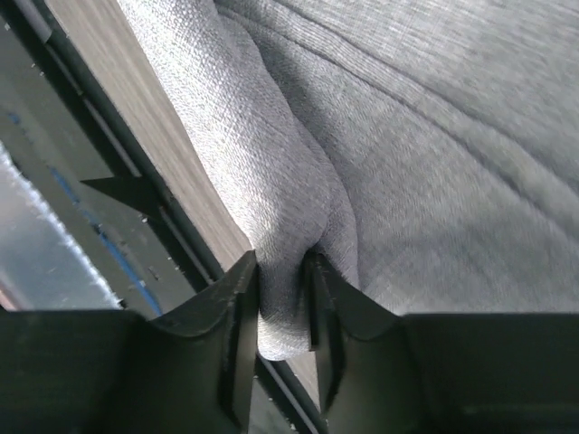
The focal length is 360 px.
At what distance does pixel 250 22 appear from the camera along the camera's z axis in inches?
4.89

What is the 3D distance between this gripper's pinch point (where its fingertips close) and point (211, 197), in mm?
56

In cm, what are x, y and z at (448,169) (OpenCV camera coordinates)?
(5.1, -1.5, 11.5)

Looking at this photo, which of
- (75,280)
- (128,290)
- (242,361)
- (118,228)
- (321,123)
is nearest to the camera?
(242,361)

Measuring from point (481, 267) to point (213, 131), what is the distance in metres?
0.106

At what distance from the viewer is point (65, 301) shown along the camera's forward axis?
1.249 ft

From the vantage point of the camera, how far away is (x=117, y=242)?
0.831ft

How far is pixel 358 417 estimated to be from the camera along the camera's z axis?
6.2 cm

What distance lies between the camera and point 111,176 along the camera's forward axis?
0.217 m

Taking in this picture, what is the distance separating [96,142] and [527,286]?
22.9cm

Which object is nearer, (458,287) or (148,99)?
(458,287)

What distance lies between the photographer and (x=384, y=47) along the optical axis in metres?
0.106

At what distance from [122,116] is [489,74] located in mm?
169

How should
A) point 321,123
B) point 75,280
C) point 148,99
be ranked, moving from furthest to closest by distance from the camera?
point 75,280 > point 148,99 > point 321,123

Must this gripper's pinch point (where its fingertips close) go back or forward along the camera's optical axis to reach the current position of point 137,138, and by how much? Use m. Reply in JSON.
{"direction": "forward", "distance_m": 0.039}

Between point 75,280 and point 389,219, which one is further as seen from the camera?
point 75,280

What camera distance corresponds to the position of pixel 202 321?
74 millimetres

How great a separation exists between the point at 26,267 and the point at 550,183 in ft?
1.554

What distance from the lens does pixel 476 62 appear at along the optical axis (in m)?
0.097

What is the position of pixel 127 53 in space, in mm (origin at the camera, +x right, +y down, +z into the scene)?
(-75, -75, 161)

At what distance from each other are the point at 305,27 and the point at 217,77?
0.033 m

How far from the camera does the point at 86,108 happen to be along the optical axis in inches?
8.36

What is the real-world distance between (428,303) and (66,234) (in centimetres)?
28.1

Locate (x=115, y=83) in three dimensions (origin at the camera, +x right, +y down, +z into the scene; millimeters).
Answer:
(-87, -66, 175)

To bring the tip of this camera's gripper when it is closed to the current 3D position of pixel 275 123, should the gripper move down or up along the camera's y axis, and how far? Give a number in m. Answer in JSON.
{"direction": "up", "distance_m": 0.050}

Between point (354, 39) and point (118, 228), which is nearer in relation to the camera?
point (354, 39)

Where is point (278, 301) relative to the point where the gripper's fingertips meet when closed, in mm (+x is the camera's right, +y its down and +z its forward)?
(-2, 14, -15)
